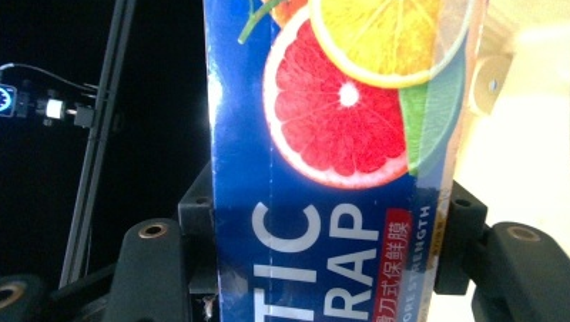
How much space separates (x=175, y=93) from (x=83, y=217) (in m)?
0.40

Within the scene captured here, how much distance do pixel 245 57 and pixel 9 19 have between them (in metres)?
0.90

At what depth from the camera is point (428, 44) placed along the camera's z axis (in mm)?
55

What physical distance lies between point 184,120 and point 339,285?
889 millimetres

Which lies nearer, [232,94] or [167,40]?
[232,94]

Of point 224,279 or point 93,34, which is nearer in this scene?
point 224,279

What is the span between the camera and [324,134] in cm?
6.2

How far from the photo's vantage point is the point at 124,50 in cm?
75.3

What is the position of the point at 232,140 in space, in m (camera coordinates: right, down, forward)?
(-0.011, -0.004, 0.065)

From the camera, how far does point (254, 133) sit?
6.4 cm

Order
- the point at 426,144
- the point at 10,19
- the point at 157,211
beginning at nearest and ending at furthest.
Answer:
the point at 426,144 → the point at 10,19 → the point at 157,211

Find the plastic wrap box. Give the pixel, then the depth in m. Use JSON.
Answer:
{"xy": [334, 168], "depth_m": 0.063}

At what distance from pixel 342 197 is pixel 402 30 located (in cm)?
3.3

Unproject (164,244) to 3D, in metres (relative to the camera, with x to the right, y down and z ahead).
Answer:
(-0.026, 0.018, 0.068)

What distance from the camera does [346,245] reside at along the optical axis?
68 mm

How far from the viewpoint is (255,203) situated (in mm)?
68

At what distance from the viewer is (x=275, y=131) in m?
0.06

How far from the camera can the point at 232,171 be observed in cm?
6.7
